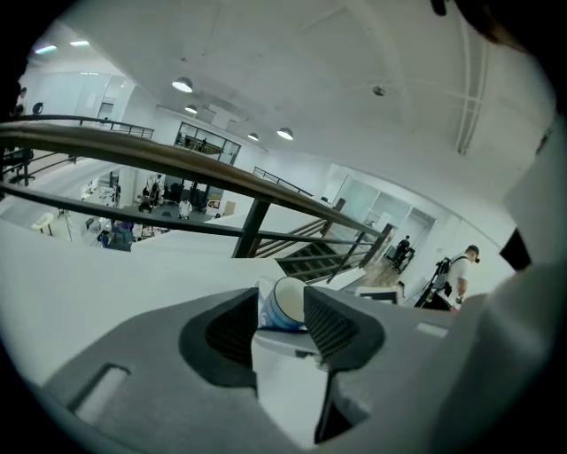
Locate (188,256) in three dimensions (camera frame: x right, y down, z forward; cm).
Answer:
(-30.4, 9.9, 36.6)

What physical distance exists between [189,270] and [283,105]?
5382 mm

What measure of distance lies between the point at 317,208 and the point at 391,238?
5744mm

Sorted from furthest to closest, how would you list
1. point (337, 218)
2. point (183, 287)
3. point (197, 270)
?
point (337, 218)
point (197, 270)
point (183, 287)

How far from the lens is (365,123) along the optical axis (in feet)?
9.37

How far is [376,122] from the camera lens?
102.90 inches

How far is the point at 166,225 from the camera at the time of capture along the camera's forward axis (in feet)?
1.31

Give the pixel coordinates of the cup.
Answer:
(286, 303)

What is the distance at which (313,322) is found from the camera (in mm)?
88

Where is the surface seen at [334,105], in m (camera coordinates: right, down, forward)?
(1.403, -3.346, 2.856)

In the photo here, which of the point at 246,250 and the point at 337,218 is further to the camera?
the point at 337,218

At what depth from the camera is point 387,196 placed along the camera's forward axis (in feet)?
15.62

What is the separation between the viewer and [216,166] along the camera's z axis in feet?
1.19

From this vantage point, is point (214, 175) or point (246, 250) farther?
point (246, 250)

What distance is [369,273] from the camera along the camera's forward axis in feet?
11.92

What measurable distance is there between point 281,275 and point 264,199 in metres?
0.30

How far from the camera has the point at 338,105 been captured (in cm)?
279.1

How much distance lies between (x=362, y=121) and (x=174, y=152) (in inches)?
177.00
